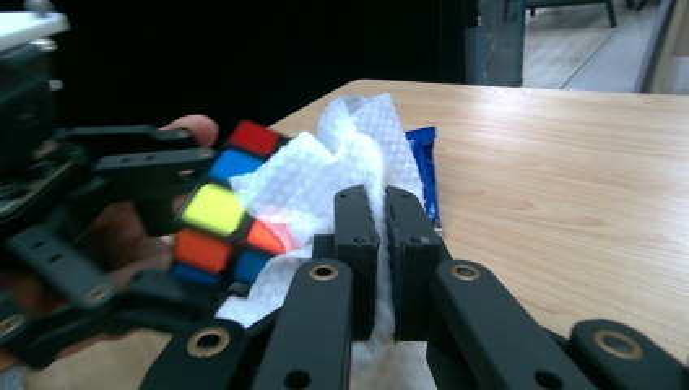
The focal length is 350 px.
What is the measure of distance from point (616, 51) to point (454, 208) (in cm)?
255.7

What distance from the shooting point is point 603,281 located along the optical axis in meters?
0.221

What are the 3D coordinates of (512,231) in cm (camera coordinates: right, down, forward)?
(13.2, 2.9, 27.4)

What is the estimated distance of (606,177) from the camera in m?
0.299

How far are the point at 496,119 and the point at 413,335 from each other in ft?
1.342

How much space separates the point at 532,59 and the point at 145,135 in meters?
2.693

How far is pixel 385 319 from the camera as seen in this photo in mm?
83

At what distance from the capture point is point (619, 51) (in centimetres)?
211.6

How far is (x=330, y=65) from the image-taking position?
1.437 meters

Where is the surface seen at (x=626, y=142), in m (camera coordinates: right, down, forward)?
(0.269, -0.050, 0.333)

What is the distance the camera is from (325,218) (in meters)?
0.108

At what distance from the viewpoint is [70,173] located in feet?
0.471

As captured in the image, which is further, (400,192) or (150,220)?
(150,220)

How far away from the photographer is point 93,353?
0.272 meters

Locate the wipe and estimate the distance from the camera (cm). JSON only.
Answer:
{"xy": [325, 174], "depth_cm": 10.7}

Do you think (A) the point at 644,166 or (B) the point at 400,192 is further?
(A) the point at 644,166

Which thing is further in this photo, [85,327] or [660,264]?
[660,264]

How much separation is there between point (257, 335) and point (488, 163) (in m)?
0.343
